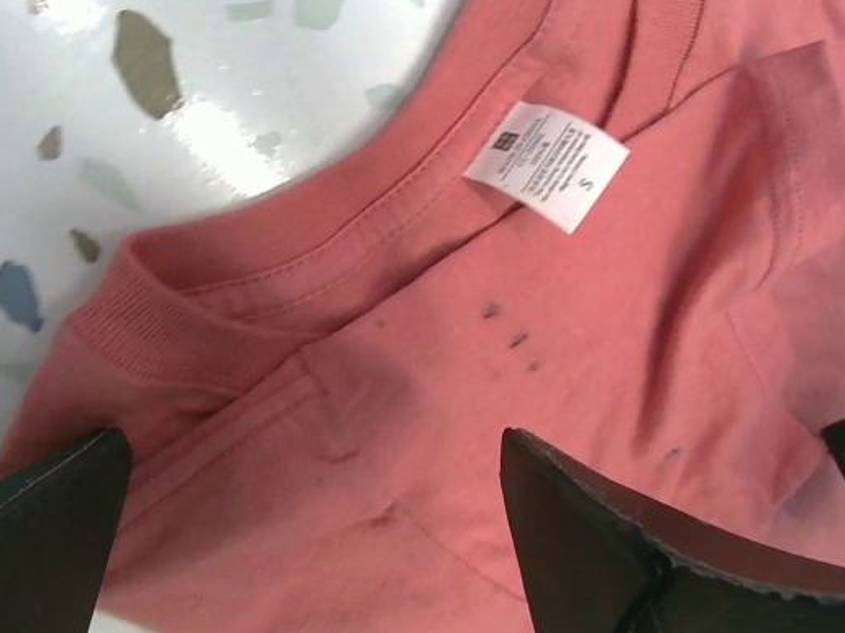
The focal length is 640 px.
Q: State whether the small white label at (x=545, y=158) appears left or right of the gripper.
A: Right
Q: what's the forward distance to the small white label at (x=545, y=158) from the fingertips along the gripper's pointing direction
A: Approximately 5.7 centimeters
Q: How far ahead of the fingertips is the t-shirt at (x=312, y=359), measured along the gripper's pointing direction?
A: Approximately 2.1 centimeters
